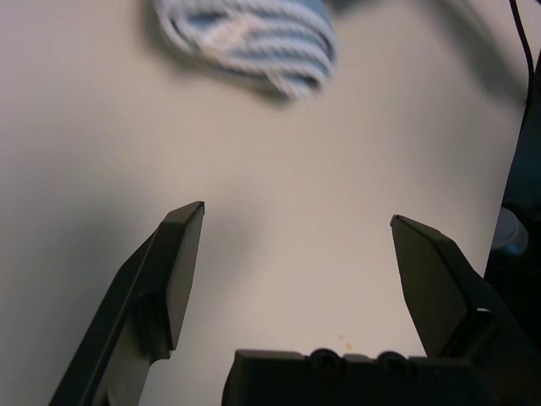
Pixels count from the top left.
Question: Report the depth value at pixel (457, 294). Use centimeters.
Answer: Approximately 8.4 centimeters.

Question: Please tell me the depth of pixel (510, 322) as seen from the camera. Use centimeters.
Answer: Maybe 7.4 centimeters.

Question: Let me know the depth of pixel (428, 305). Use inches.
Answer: Around 3.8 inches.

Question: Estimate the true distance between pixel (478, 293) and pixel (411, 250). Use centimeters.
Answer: Around 3.0 centimeters.

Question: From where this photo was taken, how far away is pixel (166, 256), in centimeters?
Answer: 8.7 centimeters or so.

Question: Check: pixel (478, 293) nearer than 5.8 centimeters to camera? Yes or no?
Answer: no

